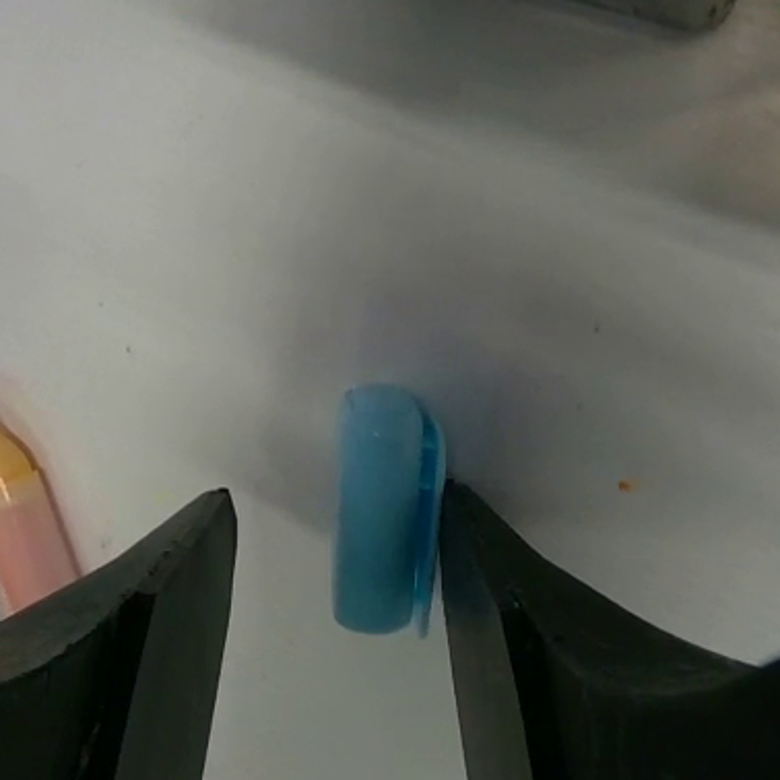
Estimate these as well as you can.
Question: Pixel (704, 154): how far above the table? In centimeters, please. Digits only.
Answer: 0.0

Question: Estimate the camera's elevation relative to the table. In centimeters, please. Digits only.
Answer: 13.5

